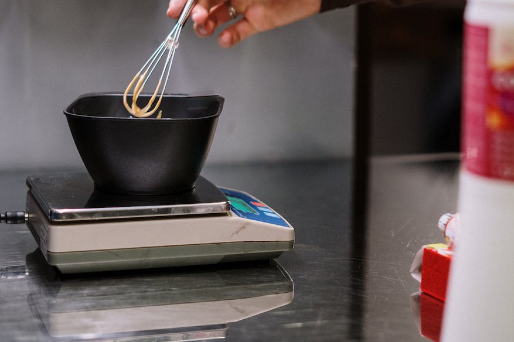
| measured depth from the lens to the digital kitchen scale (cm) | 109 |
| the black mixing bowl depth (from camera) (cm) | 110 |
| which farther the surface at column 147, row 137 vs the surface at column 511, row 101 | surface at column 147, row 137 |
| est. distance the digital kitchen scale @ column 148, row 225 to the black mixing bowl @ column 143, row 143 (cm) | 6 |
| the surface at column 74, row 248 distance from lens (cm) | 107 |
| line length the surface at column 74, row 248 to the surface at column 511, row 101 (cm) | 41 |
